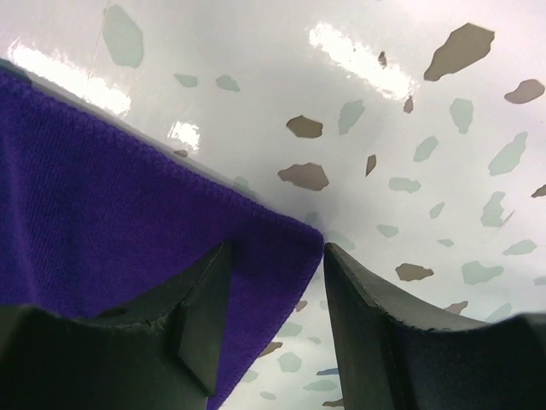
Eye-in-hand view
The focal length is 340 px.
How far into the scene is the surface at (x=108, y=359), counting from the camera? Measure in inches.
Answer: 2.0 in
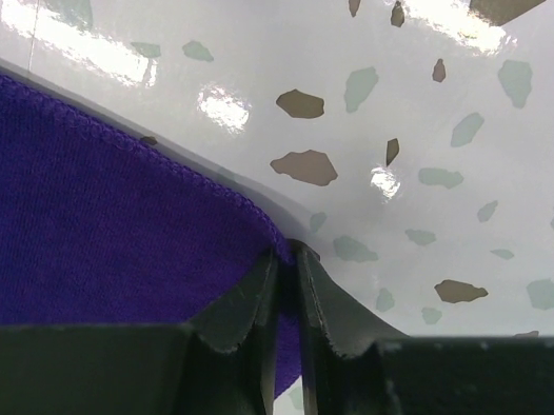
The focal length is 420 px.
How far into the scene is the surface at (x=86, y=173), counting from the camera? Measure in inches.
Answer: 5.5 in
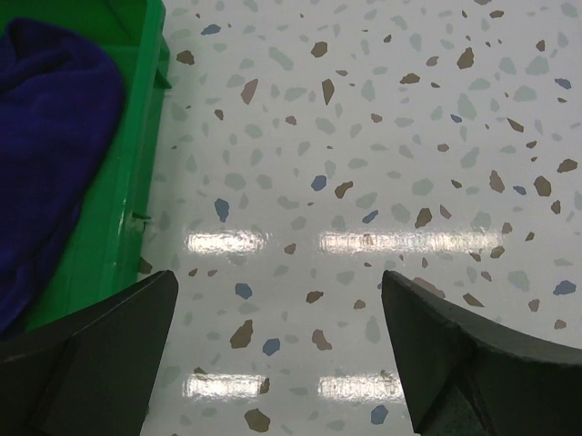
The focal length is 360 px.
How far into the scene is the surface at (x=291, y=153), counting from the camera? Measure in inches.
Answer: 12.7 in
